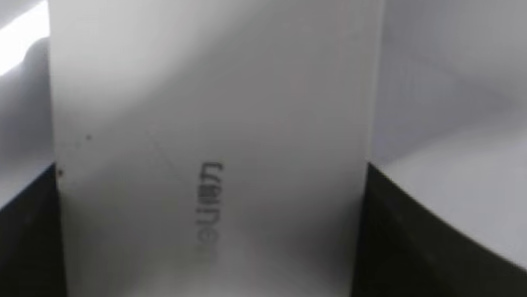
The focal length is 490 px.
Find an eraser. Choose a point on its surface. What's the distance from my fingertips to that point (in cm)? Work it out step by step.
Where the fingertips would meet: at (206, 185), depth ≈ 12.1 cm
Eraser: at (209, 62), depth ≈ 8.8 cm
Forward = object depth - fingertip depth = 8.8 - 12.1 = -3.3 cm
Right of the fingertips ≈ 0.1 cm
Down from the fingertips ≈ -2.9 cm
Total distance = √(forward² + right² + down²) = √((-3.3)² + 0.1² + (-2.9)²) = 4.4 cm
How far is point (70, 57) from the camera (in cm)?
8.9
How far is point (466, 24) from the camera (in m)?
0.139
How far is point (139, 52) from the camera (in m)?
0.088
